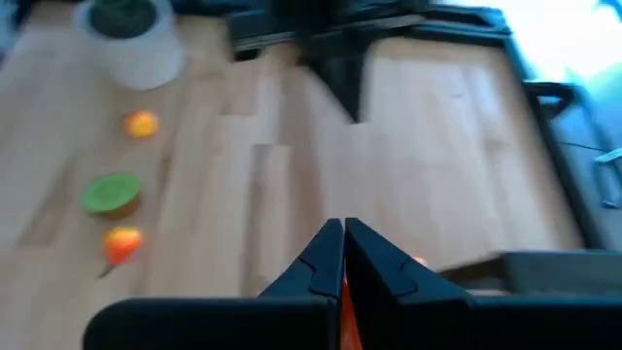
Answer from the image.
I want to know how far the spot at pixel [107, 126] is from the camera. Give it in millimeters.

It's about 373 mm away.

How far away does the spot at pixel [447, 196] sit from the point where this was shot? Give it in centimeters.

I'd say 38.9 cm.

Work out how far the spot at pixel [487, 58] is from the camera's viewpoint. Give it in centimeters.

It's roughly 51.9 cm from the lens.

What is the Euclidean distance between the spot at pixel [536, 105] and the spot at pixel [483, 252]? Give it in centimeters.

I'd say 26.3 cm.

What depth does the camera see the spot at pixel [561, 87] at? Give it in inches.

The camera is 18.3 in from the spot at pixel [561, 87].

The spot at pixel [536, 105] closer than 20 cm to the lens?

Nope.

